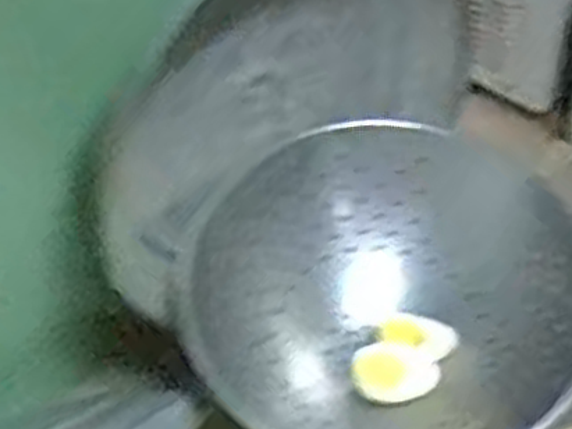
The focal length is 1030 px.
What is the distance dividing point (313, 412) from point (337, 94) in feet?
0.65

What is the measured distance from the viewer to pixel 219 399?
536 millimetres

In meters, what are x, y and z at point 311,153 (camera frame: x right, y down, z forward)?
(0.016, -0.038, 0.649)

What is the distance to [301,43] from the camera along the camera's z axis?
0.60 metres

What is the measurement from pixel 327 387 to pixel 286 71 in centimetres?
19.0

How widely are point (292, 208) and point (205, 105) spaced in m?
0.10

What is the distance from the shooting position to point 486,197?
64.2 cm

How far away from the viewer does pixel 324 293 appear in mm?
659

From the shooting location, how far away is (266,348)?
1.986 ft

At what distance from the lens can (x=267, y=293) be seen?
0.63 meters

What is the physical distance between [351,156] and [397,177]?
33 mm

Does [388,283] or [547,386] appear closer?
[547,386]

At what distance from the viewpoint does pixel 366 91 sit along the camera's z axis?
2.185ft

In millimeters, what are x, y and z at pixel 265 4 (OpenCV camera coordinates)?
(-11, -115, 565)

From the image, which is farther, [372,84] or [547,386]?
[372,84]

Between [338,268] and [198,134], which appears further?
[338,268]

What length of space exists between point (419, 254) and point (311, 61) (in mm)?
145

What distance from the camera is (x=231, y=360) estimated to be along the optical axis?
57.4 cm

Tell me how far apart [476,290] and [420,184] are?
7.6 cm

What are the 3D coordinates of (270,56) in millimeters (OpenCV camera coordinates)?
(-9, -92, 597)

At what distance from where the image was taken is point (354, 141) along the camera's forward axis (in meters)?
0.65
